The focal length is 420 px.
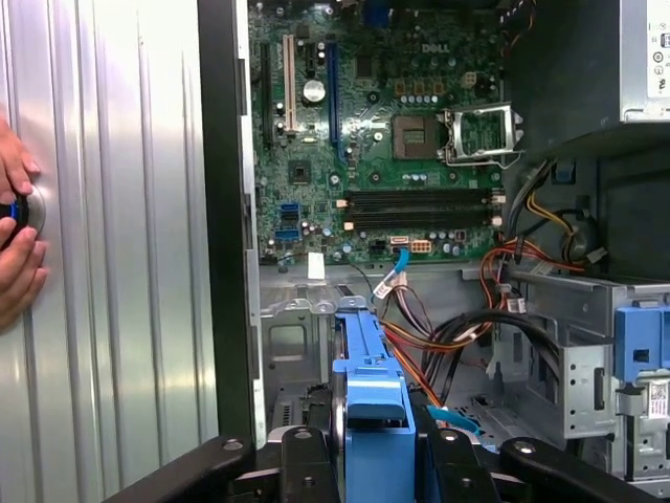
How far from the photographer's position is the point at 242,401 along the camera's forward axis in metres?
0.236

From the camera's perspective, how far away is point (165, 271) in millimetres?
398

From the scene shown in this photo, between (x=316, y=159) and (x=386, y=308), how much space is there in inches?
6.15

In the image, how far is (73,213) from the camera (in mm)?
387

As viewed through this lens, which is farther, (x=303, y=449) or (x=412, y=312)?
(x=412, y=312)

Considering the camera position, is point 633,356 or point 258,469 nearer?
point 258,469

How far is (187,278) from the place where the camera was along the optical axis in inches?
15.76

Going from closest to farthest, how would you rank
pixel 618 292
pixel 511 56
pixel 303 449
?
pixel 303 449, pixel 618 292, pixel 511 56

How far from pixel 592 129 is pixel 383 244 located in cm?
18.4

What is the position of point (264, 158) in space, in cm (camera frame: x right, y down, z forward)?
(-6.5, -9.0, 38.3)

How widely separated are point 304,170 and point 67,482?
1.243ft

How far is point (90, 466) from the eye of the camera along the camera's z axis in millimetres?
400

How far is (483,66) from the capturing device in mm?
393

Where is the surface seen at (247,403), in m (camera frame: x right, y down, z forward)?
(-0.050, 0.084, 0.236)

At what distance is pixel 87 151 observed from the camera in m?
0.386

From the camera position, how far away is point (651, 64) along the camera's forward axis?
10.30 inches

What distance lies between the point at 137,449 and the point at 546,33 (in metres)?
0.527

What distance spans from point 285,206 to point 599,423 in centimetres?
29.0

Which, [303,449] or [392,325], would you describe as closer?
[303,449]

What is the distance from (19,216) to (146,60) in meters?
0.182

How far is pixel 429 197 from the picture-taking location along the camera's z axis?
0.392m

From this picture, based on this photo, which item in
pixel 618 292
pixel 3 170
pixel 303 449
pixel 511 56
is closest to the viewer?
pixel 303 449

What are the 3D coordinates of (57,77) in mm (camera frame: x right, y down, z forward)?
(-257, -166, 379)
